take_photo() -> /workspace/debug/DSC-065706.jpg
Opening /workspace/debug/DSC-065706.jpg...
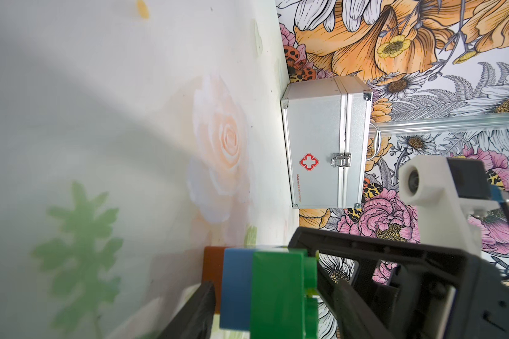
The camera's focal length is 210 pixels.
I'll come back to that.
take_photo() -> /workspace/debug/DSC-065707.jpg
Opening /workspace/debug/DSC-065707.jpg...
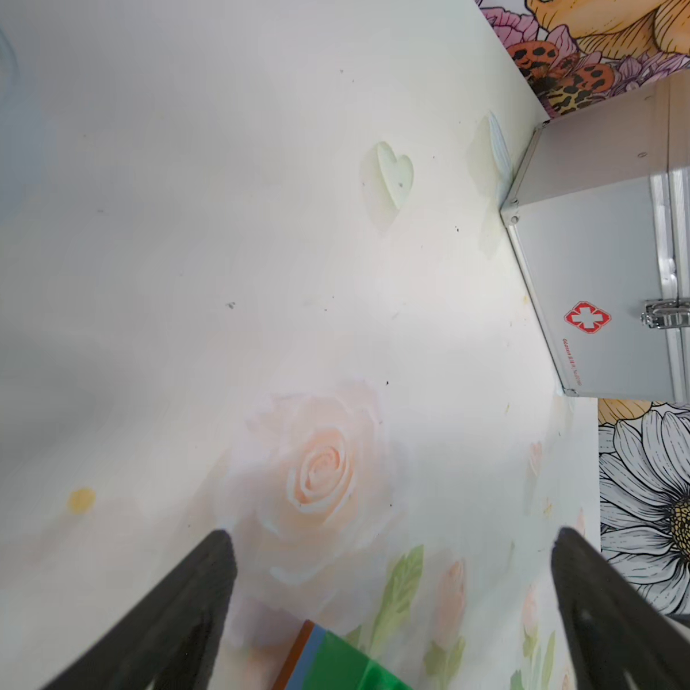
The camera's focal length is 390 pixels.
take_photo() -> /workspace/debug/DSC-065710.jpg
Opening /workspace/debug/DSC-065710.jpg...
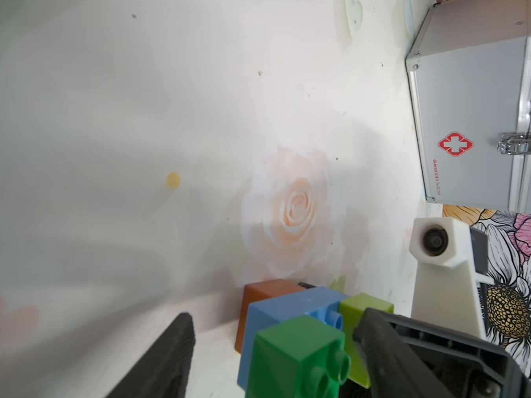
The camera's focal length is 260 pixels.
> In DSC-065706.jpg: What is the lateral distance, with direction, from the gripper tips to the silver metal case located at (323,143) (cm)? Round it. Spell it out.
right by nine centimetres
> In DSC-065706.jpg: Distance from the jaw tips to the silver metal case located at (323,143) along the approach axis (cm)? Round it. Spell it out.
thirty-four centimetres
